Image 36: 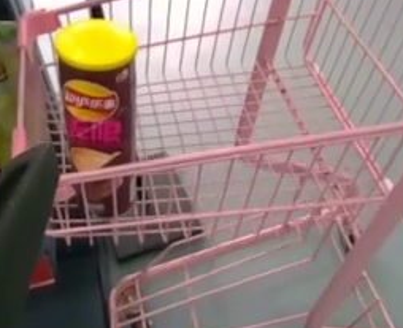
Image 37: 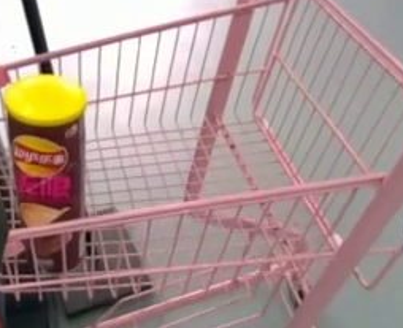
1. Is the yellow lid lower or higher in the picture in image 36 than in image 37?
higher
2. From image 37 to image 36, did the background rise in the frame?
yes
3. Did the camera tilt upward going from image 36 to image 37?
yes
